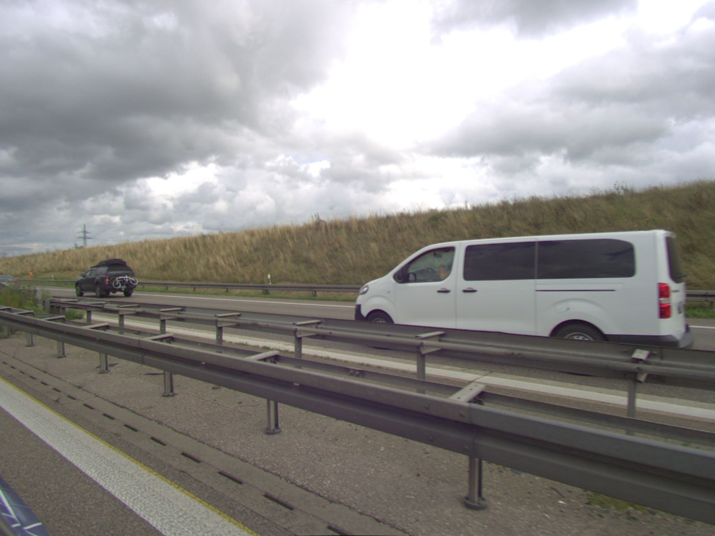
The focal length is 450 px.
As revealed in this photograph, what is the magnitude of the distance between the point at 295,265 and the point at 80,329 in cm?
2375

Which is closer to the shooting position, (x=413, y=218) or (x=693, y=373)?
(x=693, y=373)

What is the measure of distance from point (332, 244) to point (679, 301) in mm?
31156

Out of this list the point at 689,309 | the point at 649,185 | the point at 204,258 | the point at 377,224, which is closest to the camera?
the point at 689,309

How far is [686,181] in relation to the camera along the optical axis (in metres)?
24.2

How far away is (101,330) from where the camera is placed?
11.6 metres

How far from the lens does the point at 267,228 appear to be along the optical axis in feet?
151

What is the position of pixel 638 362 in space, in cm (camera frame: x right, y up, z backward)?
(219, -72, -352)

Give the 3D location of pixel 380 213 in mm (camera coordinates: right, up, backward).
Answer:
(1853, 4324, -36658)

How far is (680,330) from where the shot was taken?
515 cm

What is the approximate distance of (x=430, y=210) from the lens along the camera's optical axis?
34.5 m

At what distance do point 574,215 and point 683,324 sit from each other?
2263cm

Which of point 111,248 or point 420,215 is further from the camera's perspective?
point 111,248

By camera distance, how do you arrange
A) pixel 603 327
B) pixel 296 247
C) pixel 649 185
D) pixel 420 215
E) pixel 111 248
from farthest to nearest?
pixel 111 248 > pixel 296 247 > pixel 420 215 > pixel 649 185 > pixel 603 327

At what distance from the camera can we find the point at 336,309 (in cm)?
1697

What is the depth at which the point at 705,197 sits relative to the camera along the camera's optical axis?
2255cm

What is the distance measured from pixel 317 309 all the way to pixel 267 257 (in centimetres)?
2324

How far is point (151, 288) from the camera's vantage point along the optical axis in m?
24.1

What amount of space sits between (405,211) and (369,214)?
3.32 metres

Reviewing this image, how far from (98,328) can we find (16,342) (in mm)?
2194

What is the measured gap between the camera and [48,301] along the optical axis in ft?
44.8

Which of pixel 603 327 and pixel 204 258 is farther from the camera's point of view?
pixel 204 258

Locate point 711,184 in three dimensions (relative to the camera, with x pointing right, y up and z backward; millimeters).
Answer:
(18062, 4165, -23090)
